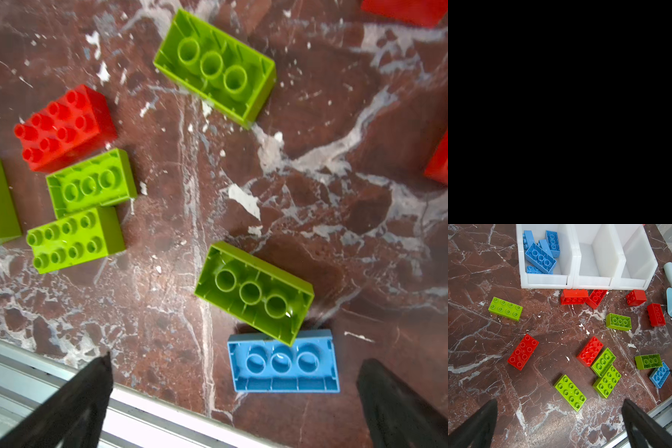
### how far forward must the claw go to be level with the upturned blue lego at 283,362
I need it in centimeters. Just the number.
4.4

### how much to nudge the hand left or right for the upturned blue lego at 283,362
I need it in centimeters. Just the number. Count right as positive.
3.5

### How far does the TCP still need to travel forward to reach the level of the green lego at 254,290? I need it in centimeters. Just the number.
5.8

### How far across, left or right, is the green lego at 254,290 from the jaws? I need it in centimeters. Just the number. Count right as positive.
1.6

